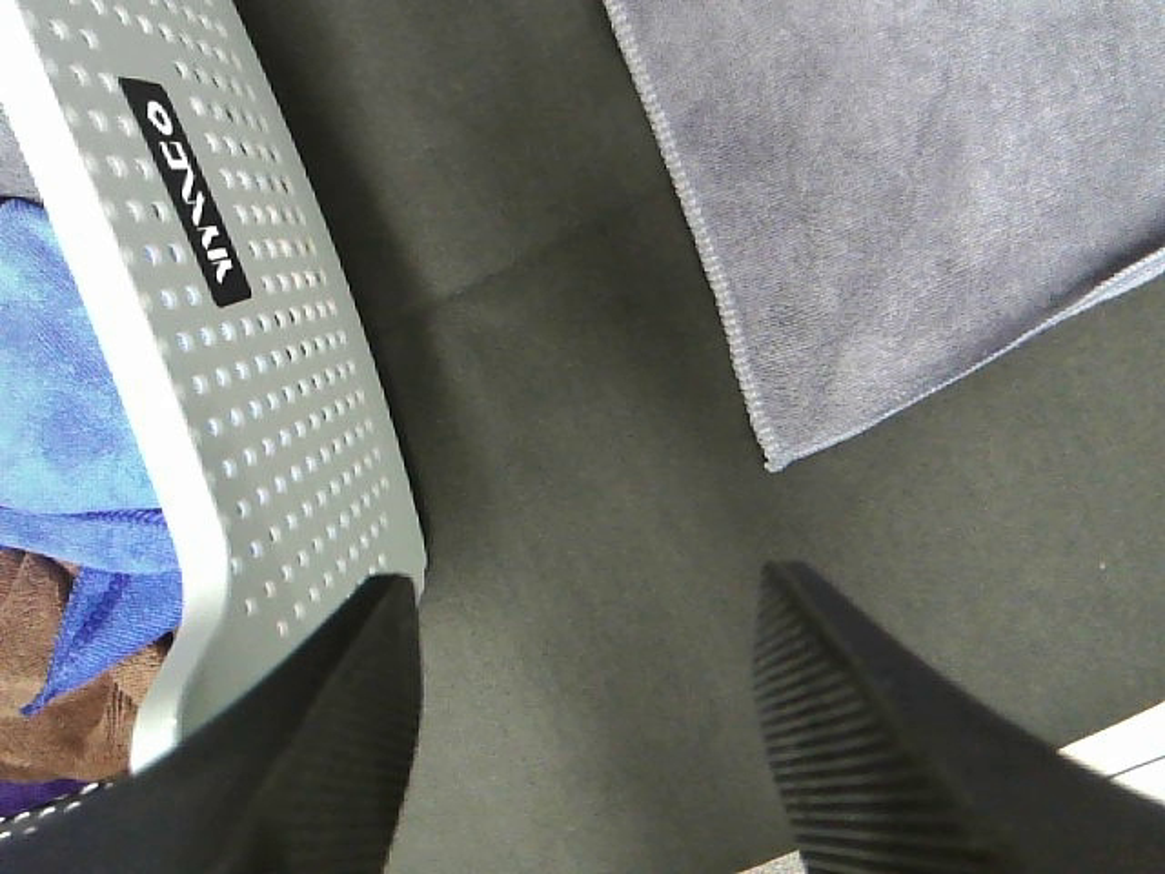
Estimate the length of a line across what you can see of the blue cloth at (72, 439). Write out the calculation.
Actual size ~ 15.0 cm
Edges: (39, 205), (105, 669)
Size in the image = sqrt((105 - 39)**2 + (669 - 205)**2) = 469 px
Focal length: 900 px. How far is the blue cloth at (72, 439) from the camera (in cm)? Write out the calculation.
Distance from the camera = focal length * actual size / size in the image = 900 * 15.0 / 469 = 28.8 cm
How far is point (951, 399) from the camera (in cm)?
31.9
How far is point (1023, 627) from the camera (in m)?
0.331
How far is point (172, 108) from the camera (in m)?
0.237
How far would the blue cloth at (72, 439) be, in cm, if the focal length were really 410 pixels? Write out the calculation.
Distance from the camera = focal length * actual size / size in the image = 410 * 15.0 / 469 = 13.1 cm
